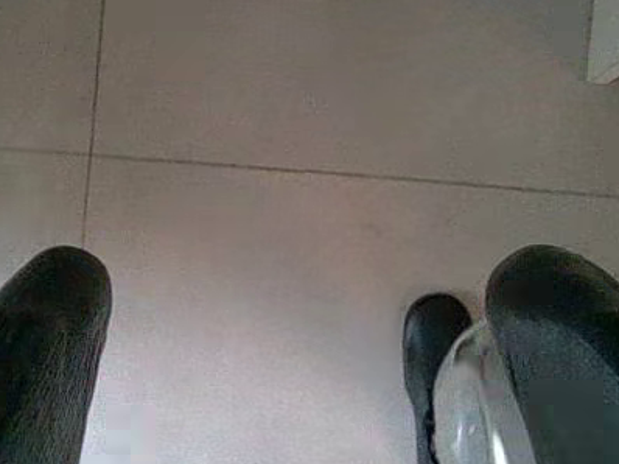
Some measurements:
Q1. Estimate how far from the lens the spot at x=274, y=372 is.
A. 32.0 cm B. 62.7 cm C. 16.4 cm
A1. B

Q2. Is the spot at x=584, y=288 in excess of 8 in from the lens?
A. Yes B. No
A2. B

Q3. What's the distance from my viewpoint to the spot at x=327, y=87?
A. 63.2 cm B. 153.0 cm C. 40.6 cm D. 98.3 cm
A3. A

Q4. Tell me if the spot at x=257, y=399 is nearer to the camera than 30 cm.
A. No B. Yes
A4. A

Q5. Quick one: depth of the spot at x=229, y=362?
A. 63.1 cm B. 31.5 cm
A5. A

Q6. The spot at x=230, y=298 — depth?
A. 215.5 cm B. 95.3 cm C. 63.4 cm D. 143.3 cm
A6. C

